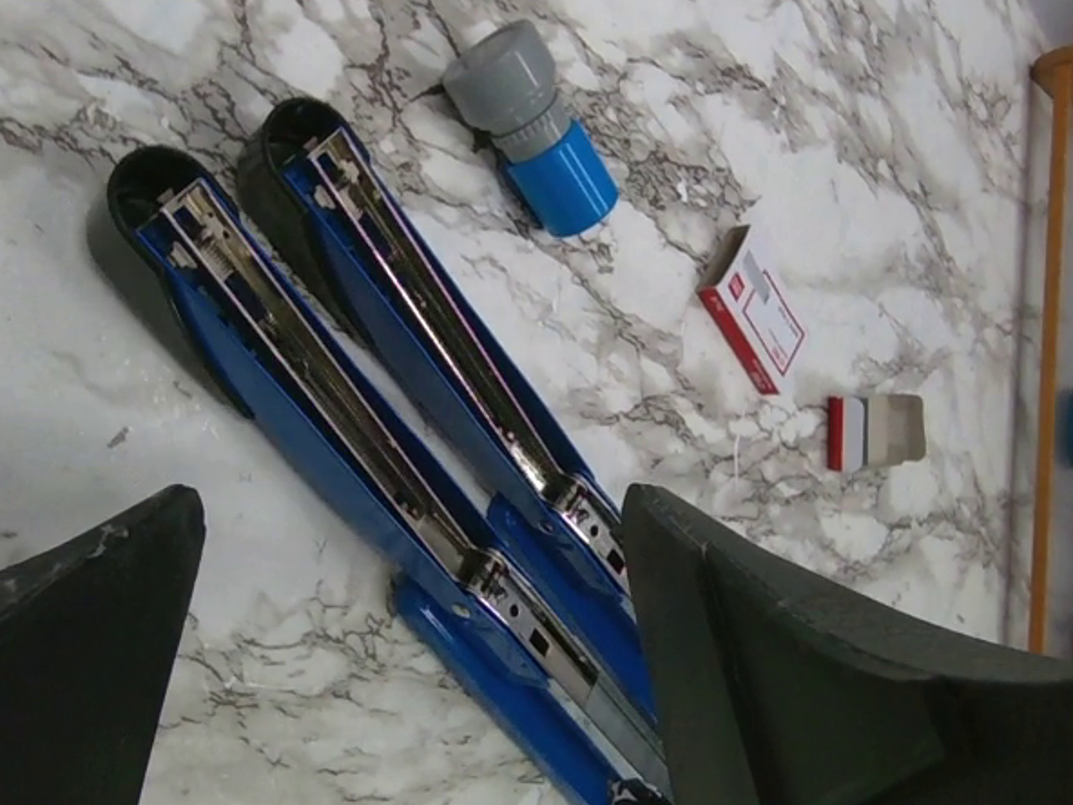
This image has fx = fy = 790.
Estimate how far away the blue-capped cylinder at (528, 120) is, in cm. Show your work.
True size ≈ 6.7 cm
Edge pixels: (480, 42), (593, 226)
Size in the image = √((593 − 480)² + (226 − 42)²) = 216 px
Depth = focal length × true size ÷ size in the image = 790 × 6.7 ÷ 216 = 24.5 cm
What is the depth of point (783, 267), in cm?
37.3
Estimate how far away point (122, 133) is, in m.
0.191
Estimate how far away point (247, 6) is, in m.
0.210
